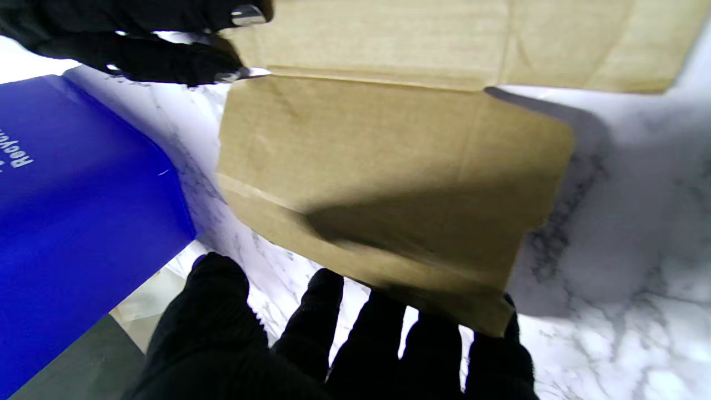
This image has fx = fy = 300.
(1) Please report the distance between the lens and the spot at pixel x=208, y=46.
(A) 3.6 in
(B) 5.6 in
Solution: B
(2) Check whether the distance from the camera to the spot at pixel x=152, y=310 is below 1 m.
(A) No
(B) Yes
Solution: B
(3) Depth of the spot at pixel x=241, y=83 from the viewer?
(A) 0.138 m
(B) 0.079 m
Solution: A
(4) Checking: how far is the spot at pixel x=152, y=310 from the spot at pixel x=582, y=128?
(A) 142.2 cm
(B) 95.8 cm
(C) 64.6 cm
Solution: B
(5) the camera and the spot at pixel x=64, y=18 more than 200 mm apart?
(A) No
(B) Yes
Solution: A
